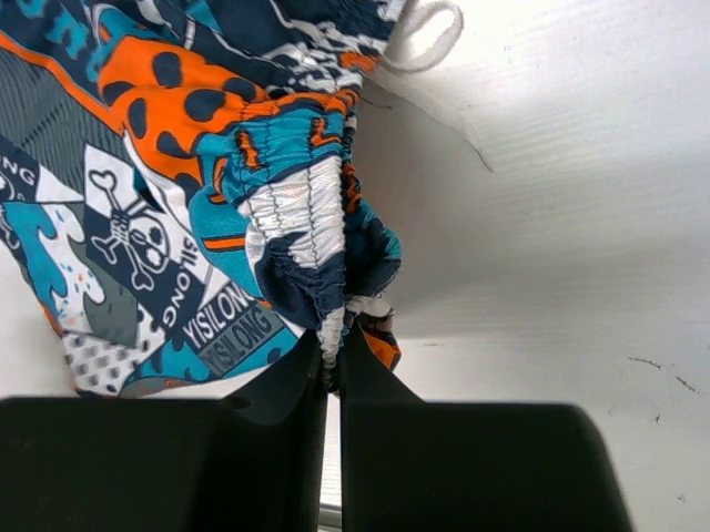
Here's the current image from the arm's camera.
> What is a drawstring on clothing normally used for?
Tightening the waist
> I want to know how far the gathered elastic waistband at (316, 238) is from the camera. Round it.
12 centimeters.
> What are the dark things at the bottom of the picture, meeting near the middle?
My gripper's fingers
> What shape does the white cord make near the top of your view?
The white cord curves round into a loop.
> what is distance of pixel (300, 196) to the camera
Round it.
Depth: 12 centimeters.
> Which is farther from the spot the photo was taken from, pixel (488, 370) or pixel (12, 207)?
Pixel (12, 207).
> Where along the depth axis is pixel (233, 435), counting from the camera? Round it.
Estimated at 4 centimeters.
